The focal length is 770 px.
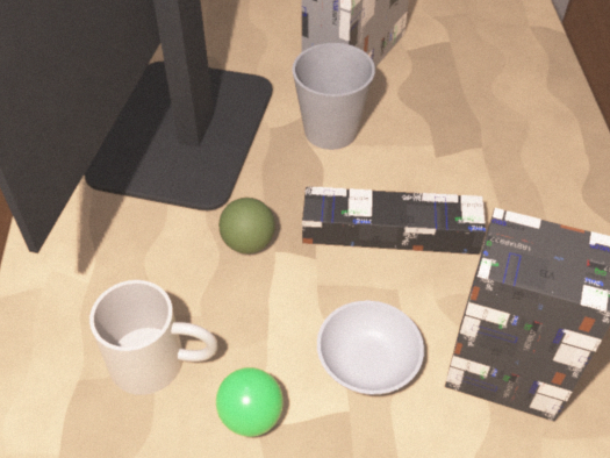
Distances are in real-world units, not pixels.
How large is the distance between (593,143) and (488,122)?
115 millimetres

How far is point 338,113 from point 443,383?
11.79 inches

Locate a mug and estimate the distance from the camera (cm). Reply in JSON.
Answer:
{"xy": [137, 324], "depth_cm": 71.5}

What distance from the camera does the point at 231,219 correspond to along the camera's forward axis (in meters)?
0.74

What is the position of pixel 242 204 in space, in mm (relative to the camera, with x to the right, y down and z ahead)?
(-61, -24, 749)

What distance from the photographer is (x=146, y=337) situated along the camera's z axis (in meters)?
0.71

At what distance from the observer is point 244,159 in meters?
0.86

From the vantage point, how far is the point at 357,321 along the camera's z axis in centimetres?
71.6

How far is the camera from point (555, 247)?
57.4cm

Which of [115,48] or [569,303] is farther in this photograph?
[115,48]

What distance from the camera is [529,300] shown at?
559 millimetres

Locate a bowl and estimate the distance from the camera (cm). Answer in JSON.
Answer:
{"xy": [370, 348], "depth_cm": 71.0}

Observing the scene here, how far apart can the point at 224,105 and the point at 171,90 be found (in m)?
0.11

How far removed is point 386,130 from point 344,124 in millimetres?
74

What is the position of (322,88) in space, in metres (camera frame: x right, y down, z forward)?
(0.020, -0.161, 0.883)

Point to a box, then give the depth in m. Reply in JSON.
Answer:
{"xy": [393, 220], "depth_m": 0.760}

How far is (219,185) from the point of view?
826 mm

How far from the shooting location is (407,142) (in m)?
0.88
